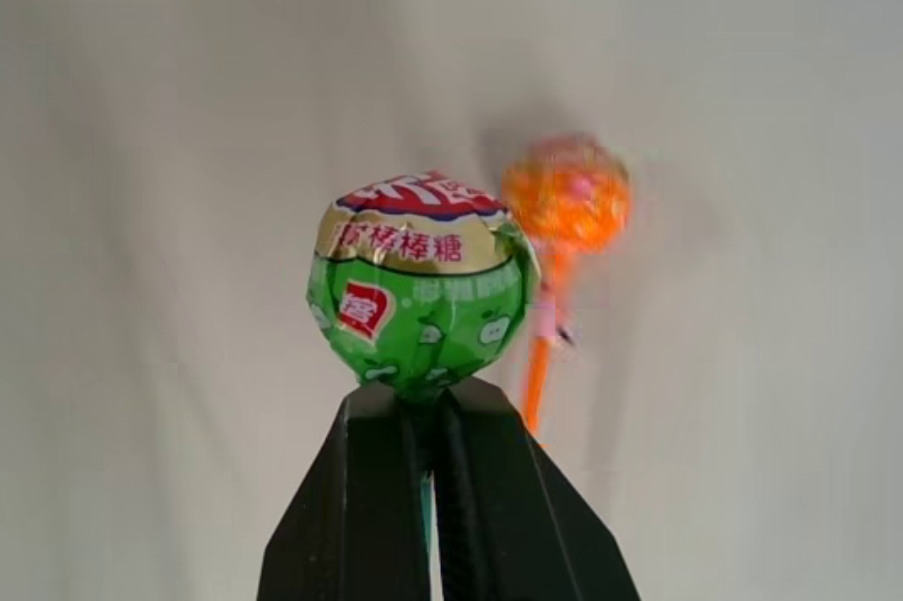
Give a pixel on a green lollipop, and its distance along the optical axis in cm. [422, 289], 7.8 centimeters
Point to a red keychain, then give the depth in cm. I don't see any red keychain in this image.
